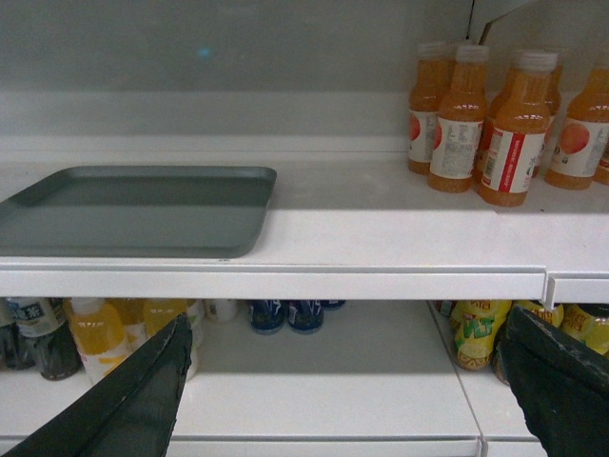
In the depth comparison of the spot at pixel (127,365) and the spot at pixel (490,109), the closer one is the spot at pixel (127,365).
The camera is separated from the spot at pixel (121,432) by 6.7 centimeters.
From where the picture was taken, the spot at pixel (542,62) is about 46.4 centimeters away.
